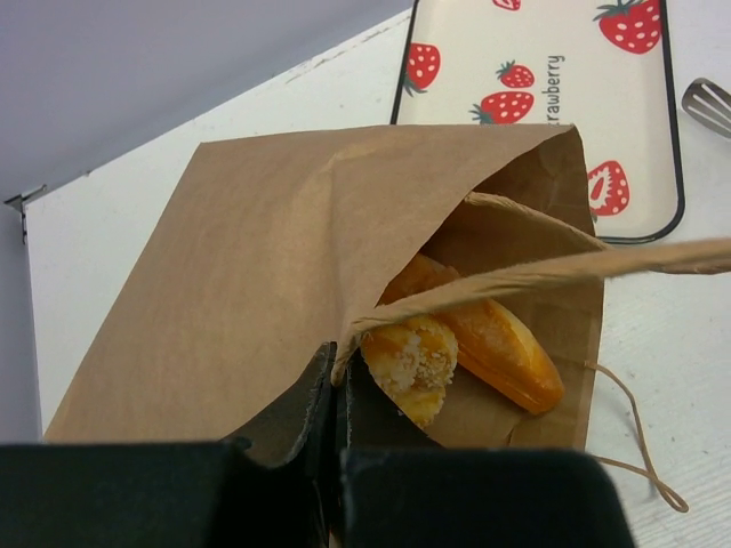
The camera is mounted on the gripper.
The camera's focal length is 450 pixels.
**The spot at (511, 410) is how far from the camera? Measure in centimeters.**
31.6 cm.

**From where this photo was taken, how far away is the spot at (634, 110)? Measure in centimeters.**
42.6 cm.

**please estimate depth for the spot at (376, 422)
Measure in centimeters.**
8.3 cm.

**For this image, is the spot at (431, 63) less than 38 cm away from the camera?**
No.

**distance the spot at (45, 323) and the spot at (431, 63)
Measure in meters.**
0.517 m.

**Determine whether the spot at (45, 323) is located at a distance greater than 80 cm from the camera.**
No.

